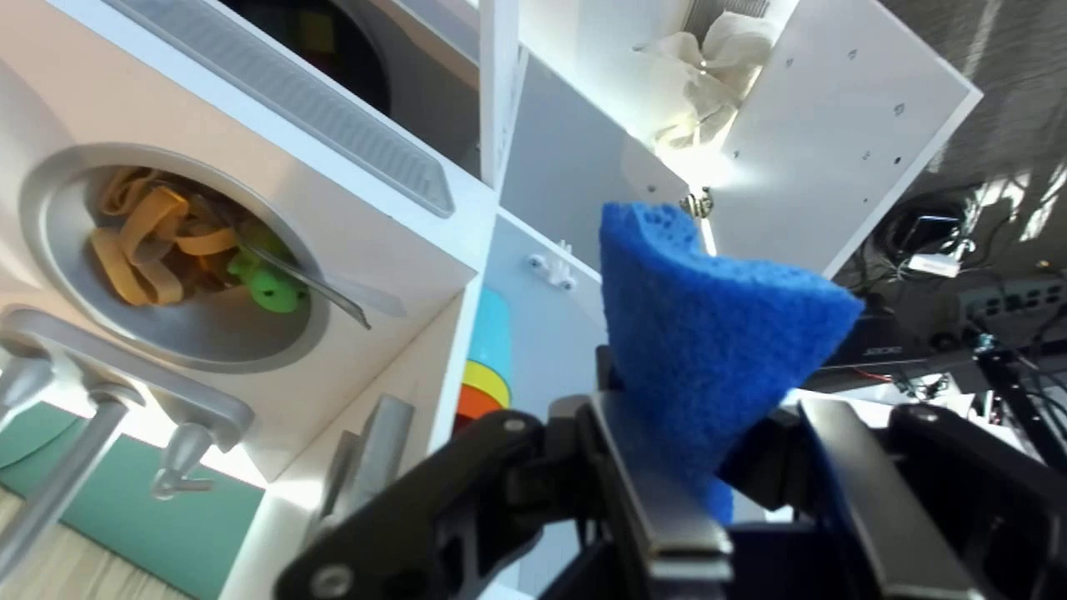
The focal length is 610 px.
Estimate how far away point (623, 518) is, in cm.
8.9
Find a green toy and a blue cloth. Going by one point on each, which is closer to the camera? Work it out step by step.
Green toy: at (279, 292), depth ≈ 34.6 cm
Blue cloth: at (728, 326), depth ≈ 12.0 cm
Compare the depths: 12.0 < 34.6
Closer: blue cloth
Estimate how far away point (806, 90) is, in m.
0.530
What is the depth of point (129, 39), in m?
0.266
